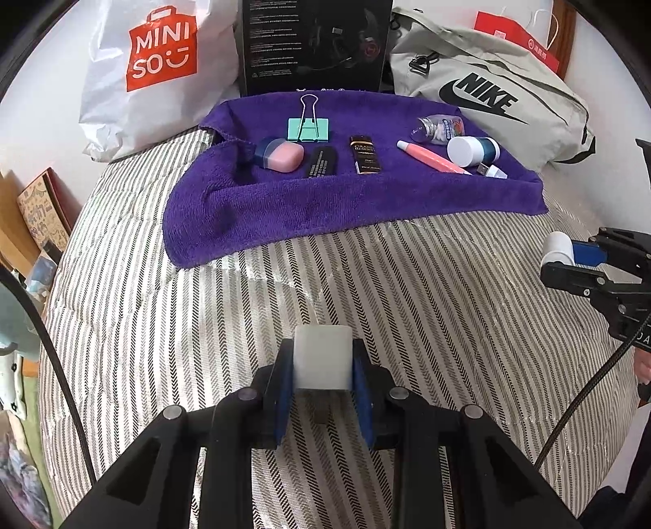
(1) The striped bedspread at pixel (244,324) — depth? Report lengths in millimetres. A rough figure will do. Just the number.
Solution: 133
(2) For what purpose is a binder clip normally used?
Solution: Holding sheets of paper together
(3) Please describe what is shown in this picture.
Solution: A black gripper holds a white block above a striped fabric surface, with several small items arranged on a purple cloth and bags standing behind them.
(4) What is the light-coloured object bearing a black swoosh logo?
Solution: It is a Nike bag.
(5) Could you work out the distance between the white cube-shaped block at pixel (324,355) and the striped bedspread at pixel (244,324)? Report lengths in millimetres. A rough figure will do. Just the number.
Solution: 54
